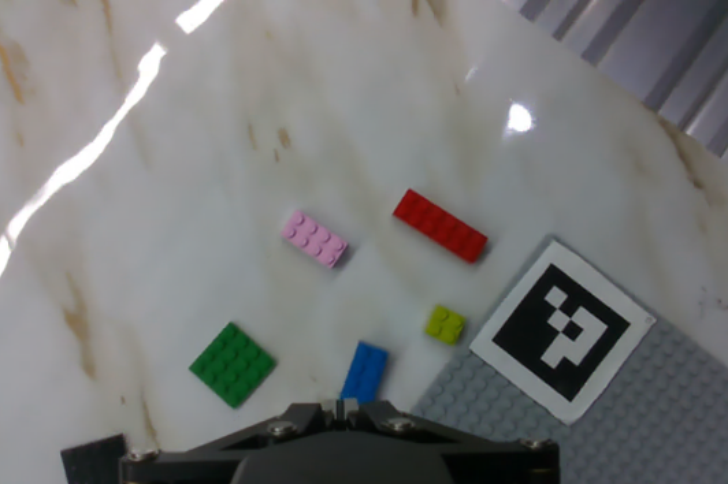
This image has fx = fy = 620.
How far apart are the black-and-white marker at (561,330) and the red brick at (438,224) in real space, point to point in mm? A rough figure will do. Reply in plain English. Close to 83 millimetres.
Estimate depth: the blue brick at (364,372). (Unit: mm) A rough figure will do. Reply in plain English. I'd say 313 millimetres.
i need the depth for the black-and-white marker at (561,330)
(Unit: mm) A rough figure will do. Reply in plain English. Roughly 317 millimetres from the viewpoint.
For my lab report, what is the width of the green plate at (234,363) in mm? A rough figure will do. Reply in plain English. Maybe 32 millimetres.
